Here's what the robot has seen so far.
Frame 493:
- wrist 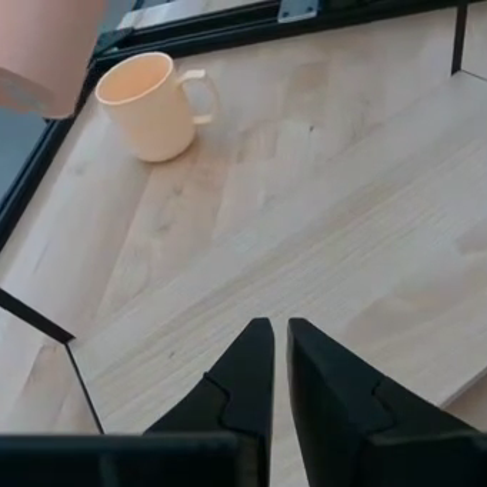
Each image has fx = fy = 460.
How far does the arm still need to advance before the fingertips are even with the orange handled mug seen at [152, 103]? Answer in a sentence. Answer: In the gripper's forward direction, the gap from the tips to the orange handled mug seen at [152, 103] measures 38.3cm.
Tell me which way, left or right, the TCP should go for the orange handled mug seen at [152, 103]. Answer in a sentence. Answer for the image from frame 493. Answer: Compared with the jaws, the orange handled mug seen at [152, 103] is off to the left.
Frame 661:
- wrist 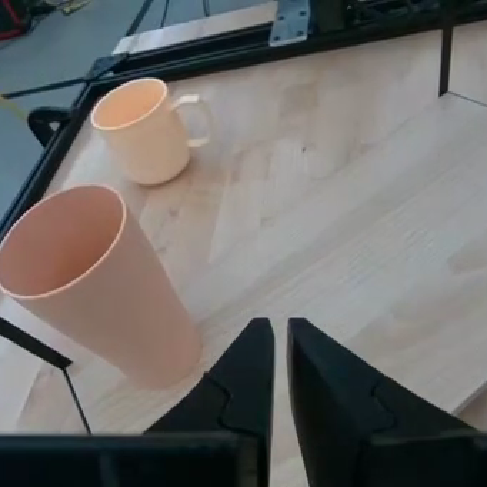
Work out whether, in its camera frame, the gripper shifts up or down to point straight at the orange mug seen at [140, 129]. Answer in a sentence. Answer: In this camera frame, the fingers aim at the orange mug seen at [140, 129] once they move up.
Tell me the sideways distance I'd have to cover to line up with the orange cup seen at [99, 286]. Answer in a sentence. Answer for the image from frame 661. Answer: The left-right offset of the orange cup seen at [99, 286] with respect to the end effector is 7.8cm left.
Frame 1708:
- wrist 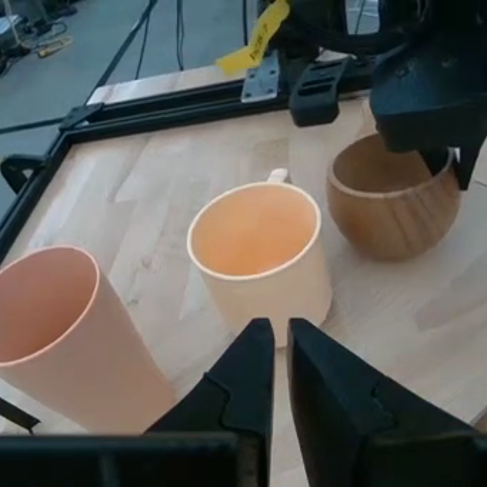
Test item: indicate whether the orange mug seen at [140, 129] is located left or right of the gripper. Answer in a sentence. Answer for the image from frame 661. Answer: With respect to the fingers, the orange mug seen at [140, 129] is located on the left.
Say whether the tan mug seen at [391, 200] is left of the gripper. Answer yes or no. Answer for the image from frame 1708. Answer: no
